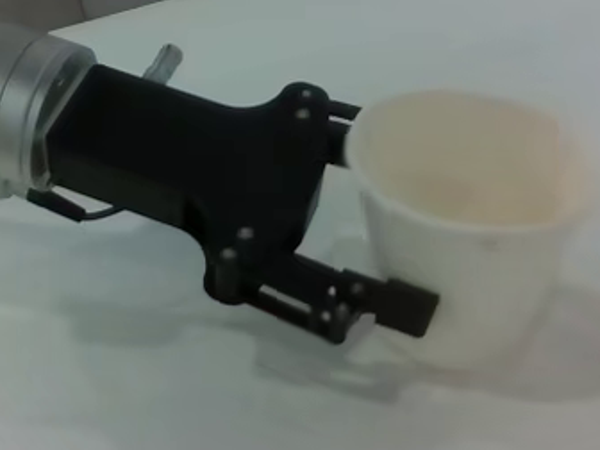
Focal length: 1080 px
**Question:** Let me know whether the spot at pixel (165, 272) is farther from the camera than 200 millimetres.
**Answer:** Yes

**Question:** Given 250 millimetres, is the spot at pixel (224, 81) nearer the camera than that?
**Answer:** No

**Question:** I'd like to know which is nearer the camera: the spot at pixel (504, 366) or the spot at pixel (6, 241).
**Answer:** The spot at pixel (504, 366)

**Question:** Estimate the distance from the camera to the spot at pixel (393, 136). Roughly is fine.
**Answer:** 386 millimetres

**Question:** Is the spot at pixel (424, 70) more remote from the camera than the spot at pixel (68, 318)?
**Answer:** Yes

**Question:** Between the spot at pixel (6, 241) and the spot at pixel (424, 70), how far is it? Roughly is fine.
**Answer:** 247 millimetres

